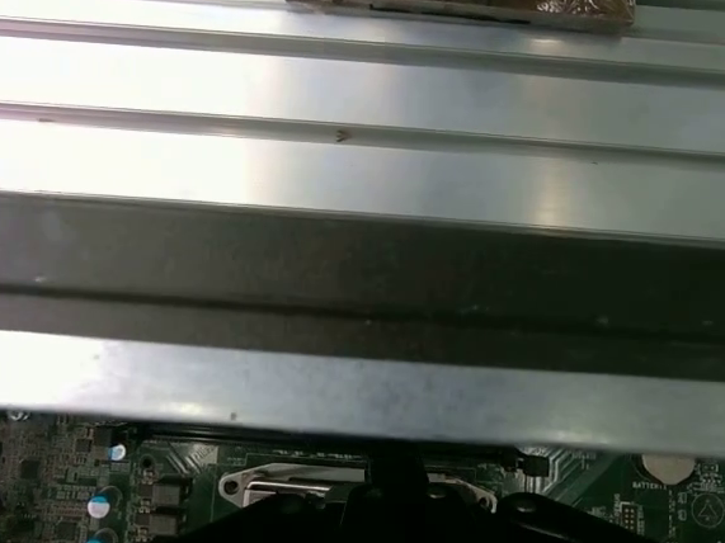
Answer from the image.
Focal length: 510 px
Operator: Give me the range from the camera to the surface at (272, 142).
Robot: Around 8.9 in.
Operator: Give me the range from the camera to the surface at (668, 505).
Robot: Around 7.4 in.
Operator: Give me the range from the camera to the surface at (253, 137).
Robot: Around 9.0 in.
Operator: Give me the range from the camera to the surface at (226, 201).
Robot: Around 8.8 in.
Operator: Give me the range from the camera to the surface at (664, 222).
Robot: Around 8.8 in.
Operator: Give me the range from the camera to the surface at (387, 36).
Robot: Around 9.0 in.
